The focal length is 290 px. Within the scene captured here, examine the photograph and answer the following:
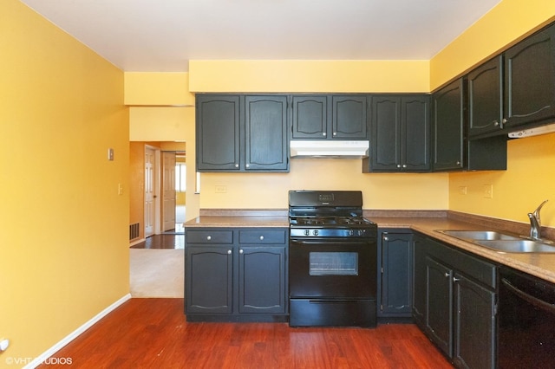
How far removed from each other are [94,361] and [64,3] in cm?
253

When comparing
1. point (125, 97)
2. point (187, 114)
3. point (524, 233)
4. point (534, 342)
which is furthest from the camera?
point (187, 114)

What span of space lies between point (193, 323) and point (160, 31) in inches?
100

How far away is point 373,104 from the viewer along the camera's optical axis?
2895mm

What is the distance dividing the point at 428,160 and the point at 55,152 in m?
3.25

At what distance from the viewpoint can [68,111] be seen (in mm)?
2375

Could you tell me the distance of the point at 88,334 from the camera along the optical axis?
2463 mm

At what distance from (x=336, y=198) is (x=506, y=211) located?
1413 millimetres

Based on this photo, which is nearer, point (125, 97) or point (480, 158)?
point (480, 158)

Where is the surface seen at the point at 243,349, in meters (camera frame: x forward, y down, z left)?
(2.25, 1.27, 0.26)

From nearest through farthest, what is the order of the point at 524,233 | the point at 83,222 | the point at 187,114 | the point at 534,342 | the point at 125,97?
the point at 534,342 < the point at 524,233 < the point at 83,222 < the point at 125,97 < the point at 187,114

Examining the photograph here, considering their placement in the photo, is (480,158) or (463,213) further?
(463,213)

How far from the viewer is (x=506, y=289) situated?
1488 mm

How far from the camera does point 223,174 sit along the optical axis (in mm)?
3188

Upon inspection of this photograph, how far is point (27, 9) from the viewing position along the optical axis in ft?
6.59

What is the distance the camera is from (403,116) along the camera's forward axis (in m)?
2.89

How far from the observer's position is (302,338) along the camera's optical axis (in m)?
2.41

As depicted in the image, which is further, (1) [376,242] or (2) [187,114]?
(2) [187,114]

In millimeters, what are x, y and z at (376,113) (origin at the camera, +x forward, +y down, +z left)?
(2891, -701, -985)

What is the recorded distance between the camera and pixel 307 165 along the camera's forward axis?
318 cm

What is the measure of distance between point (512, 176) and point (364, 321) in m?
1.66

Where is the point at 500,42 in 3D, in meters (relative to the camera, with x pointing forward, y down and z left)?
(2.02, -0.99, -1.55)

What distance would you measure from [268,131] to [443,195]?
6.60ft
